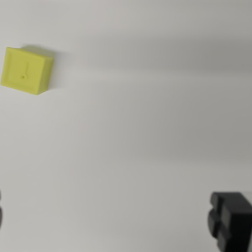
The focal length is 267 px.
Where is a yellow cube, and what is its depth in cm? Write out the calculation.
Location: (25, 71)
Opposite edges: (3, 66), (49, 76)
Size in pixels = sqrt((49 - 3)^2 + (76 - 66)^2) = 47 px
Real size: about 6.8 cm
Depth = focal length * real size / size in pixels = 267 * 6.8 / 47 = 38.6 cm
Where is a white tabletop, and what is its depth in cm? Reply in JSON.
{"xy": [145, 131], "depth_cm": 44.9}
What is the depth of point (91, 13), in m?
0.407
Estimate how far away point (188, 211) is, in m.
0.481
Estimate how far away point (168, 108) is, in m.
0.439
